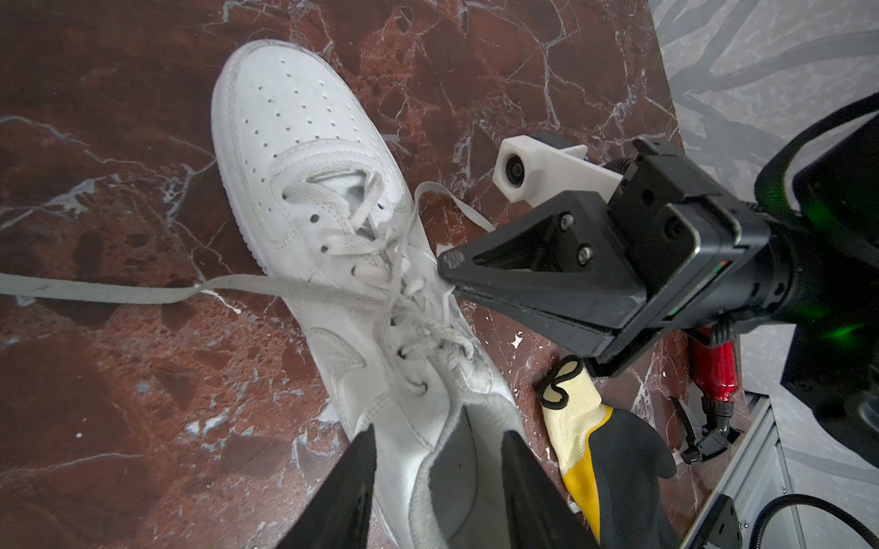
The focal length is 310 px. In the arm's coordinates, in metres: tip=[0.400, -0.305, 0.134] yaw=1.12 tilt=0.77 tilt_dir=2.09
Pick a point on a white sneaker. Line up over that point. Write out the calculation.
White sneaker: pixel (325, 210)
Where the gripper would land: (411, 433)
Gap right in the image ≈ -0.028 m
Gap up in the image ≈ 0.080 m
Image right, in the arm's axes = (cos(yaw), sin(yaw)) = (cos(1.12), sin(1.12)) = (0.436, 0.900)
Image up, in the arm's axes = (-sin(yaw), cos(yaw)) = (-0.900, 0.436)
Move = gap right × image right + gap up × image up = -0.028 × (0.436, 0.900) + 0.080 × (-0.900, 0.436) = (-0.084, 0.010) m
New position = tip + move = (0.400, -0.305) + (-0.084, 0.010) = (0.316, -0.295) m
Length of the move = √((-0.084)² + 0.010²) = 0.085 m
Already lined up (within 0.02 m)? 0.085 ≥ 0.02, so no
